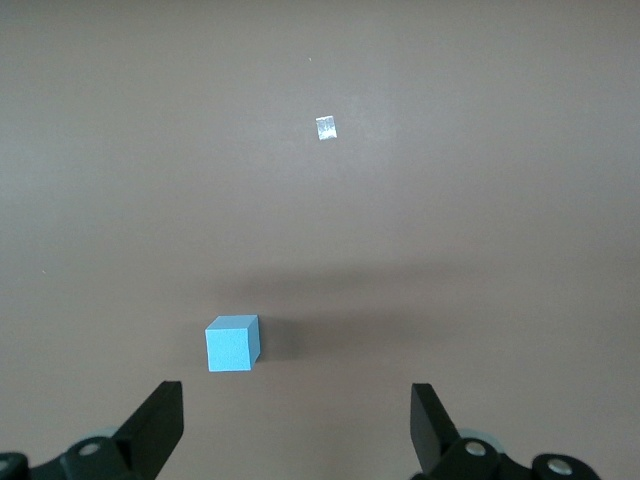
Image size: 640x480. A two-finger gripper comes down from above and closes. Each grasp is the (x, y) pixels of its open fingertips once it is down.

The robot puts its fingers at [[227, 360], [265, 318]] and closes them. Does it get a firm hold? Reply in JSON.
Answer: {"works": false, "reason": "finger_hits_object"}

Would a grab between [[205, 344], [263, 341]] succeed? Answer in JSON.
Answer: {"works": true}

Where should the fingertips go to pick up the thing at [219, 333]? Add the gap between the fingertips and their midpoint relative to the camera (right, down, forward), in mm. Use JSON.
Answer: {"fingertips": [[205, 343], [264, 342]], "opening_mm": 86, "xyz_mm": [-125, 140, 549]}

